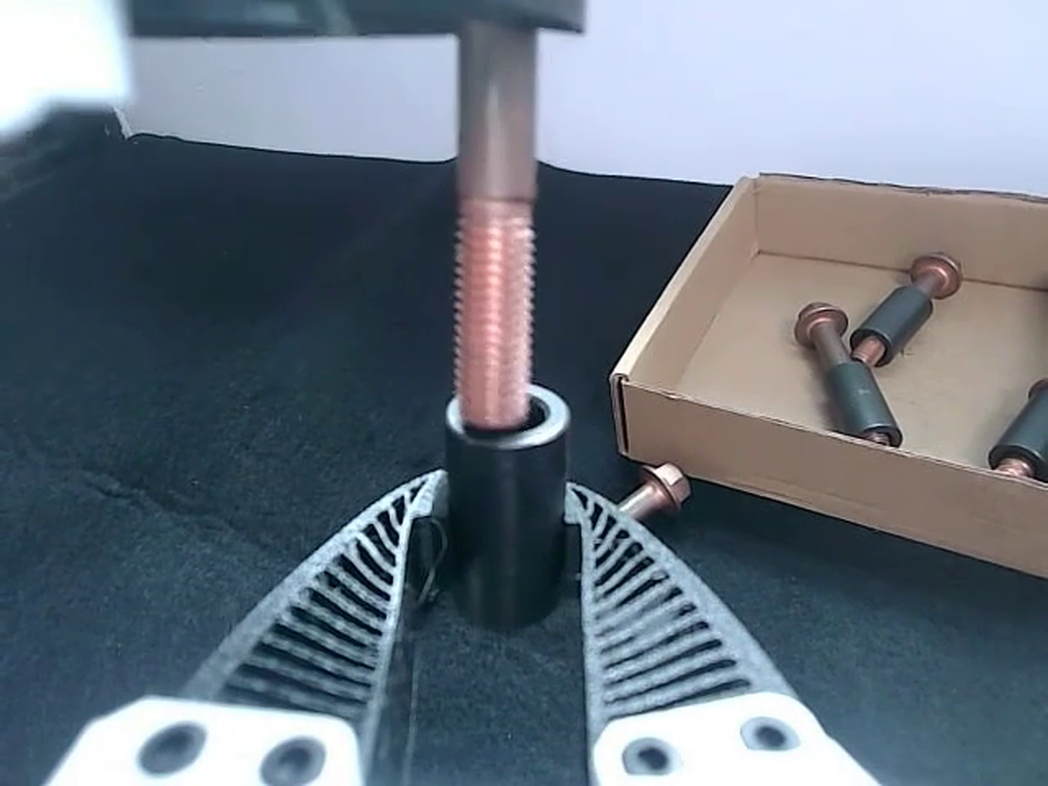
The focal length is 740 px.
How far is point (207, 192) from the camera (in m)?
0.539
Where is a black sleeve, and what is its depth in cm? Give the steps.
Position in the image: (506, 539)
Edges: (449, 505), (564, 510)
Size in the image = sqrt((564 - 449)^2 + (510 - 505)^2) = 115 px
Actual size ≈ 1.9 cm
Depth = focal length * actual size / size in the image = 740 * 1.9 / 115 = 12.2 cm
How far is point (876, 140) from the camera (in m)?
0.374
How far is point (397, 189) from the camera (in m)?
0.486
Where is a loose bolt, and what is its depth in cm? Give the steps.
Position in the image: (650, 487)
Edges: (642, 484), (677, 509)
Size in the image = sqrt((677 - 642)^2 + (509 - 484)^2) = 43 px
Actual size ≈ 1.4 cm
Depth = focal length * actual size / size in the image = 740 * 1.4 / 43 = 24.1 cm
